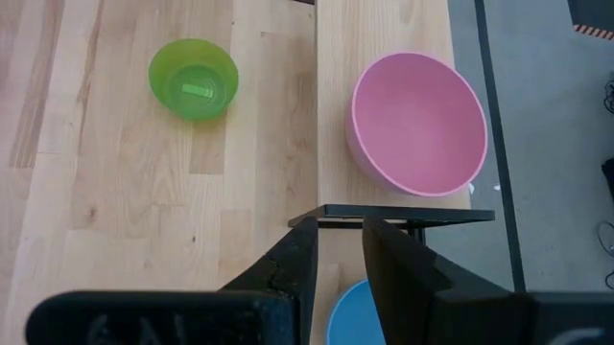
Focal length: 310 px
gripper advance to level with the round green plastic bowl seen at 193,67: 40 centimetres
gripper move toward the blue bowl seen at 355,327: 6 centimetres right, then 30 centimetres down, then 24 centimetres forward
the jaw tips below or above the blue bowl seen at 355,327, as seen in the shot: above
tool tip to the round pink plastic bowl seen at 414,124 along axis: 26 centimetres
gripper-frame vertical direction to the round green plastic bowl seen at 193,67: up
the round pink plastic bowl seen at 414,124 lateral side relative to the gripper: right
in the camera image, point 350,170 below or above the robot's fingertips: above
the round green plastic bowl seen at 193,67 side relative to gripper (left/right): left
